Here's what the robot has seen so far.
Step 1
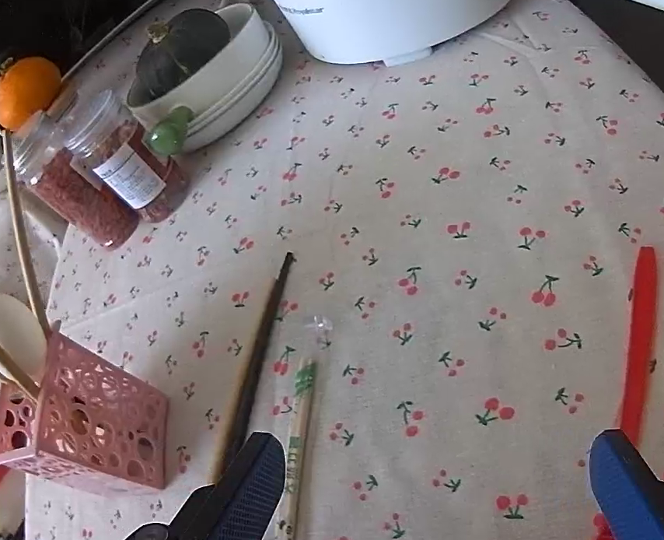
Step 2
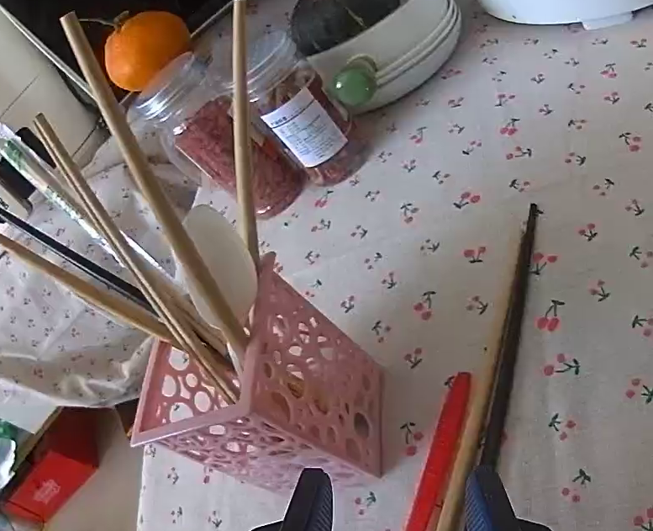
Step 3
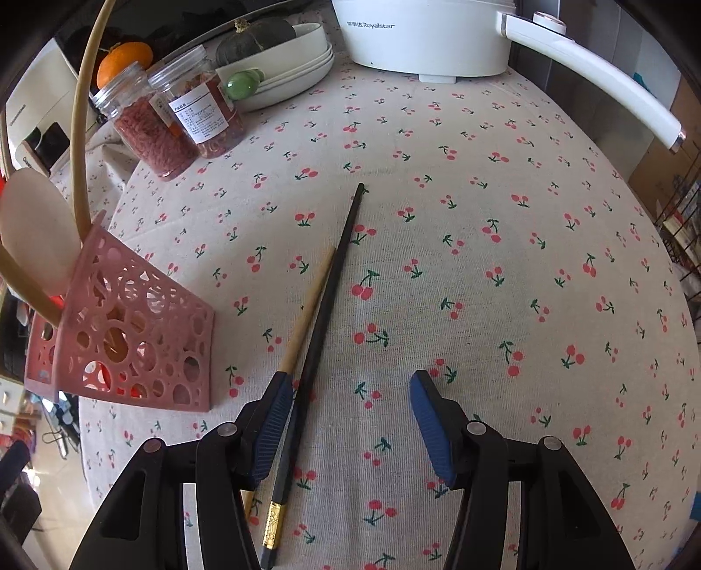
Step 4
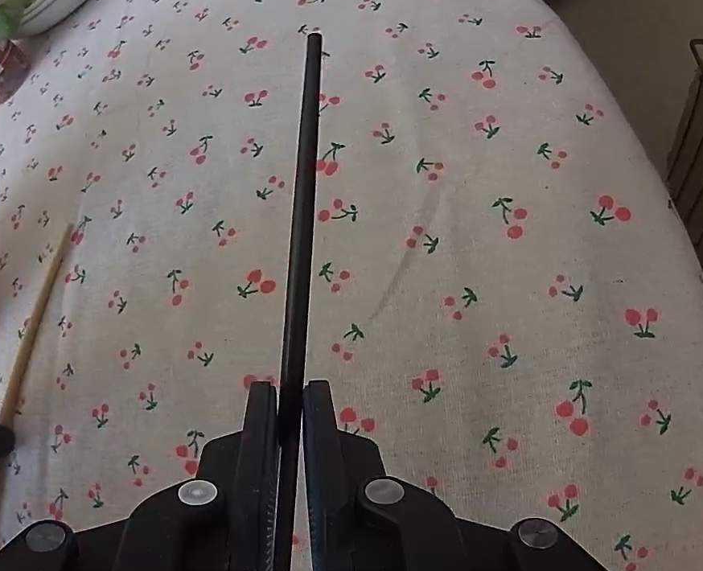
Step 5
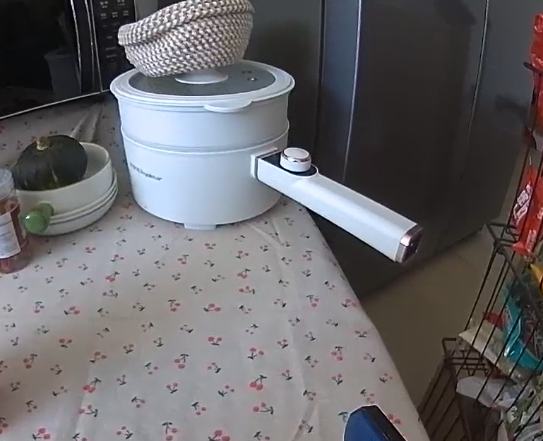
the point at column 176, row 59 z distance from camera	48.4cm.
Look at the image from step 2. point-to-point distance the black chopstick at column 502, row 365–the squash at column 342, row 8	31.0cm.
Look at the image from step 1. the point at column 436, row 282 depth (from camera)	25.5cm.
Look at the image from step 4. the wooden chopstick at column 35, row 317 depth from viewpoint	24.2cm.
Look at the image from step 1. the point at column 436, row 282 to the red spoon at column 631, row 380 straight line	11.5cm.
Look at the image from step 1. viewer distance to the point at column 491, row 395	20.7cm.
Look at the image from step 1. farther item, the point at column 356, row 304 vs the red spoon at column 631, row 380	The point at column 356, row 304.
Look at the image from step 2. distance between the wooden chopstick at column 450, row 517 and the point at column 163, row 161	54.8cm.
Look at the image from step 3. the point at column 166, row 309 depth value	11.4cm.
